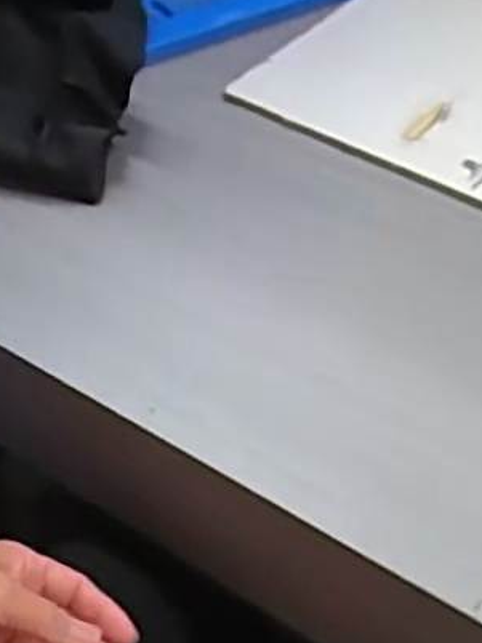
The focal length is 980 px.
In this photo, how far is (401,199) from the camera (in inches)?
28.29

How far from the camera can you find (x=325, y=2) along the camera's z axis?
0.909 metres

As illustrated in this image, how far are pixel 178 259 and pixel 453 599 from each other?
0.293 m

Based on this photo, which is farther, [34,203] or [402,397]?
[34,203]

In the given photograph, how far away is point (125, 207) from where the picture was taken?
2.319 ft

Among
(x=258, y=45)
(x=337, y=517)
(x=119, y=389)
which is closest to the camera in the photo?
(x=337, y=517)

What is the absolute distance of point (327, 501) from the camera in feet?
1.742

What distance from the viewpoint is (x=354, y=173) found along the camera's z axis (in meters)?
0.735

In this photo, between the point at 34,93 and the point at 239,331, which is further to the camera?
the point at 34,93

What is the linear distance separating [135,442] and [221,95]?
1.096 feet

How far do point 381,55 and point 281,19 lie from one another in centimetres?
12.2

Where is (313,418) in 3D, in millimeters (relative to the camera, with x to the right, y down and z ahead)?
(42, 56, 573)

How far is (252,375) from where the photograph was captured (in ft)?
1.961

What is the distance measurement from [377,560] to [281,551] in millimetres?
63

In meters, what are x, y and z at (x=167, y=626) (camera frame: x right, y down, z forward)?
(-0.044, 0.181, 0.582)

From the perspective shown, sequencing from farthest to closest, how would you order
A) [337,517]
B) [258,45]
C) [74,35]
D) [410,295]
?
[258,45] → [74,35] → [410,295] → [337,517]

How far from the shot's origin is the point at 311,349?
2.009 ft

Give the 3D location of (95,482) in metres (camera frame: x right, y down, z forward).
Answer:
(-0.094, 0.104, 0.630)

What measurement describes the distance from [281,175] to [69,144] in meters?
0.156

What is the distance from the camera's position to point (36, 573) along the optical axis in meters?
0.530

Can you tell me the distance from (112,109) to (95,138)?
0.138 ft

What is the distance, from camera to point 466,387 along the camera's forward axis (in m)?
0.590

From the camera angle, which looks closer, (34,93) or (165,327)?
(165,327)
